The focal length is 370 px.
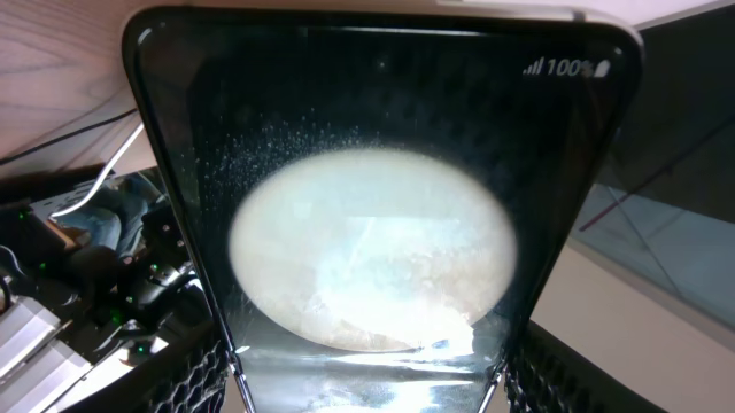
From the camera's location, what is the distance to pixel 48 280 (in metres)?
0.406

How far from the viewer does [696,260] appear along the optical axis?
97.21 inches

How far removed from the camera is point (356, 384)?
9.9cm

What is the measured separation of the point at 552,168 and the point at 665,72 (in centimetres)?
76.6

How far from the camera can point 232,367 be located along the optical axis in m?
0.097

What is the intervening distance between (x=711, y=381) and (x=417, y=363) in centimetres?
224.0

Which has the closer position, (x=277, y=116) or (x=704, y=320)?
(x=277, y=116)

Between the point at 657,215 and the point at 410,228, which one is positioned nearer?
the point at 410,228

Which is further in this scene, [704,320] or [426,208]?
[704,320]

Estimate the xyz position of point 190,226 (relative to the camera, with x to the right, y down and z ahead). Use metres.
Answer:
(-0.035, 0.004, 0.072)

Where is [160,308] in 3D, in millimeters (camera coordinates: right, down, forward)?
(-247, 118, 434)

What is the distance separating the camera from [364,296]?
0.266 ft

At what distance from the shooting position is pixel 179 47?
56 millimetres

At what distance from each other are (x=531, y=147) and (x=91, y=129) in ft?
1.827

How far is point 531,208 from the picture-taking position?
0.226 ft

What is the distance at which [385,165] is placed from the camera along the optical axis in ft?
0.212

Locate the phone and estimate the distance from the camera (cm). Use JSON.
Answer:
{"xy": [368, 172], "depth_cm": 6.6}

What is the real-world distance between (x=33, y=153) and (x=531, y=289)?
53.6 centimetres
